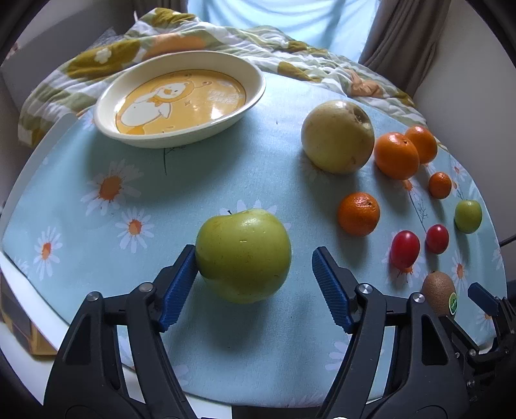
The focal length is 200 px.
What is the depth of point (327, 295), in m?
0.088
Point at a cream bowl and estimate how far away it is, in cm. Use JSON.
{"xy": [228, 64], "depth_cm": 23.0}
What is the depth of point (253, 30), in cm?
86.7
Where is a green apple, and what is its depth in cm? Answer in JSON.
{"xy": [242, 250], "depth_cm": 8.9}
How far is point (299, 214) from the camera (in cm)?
15.8
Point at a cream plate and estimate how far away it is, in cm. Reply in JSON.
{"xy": [176, 99], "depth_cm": 20.5}
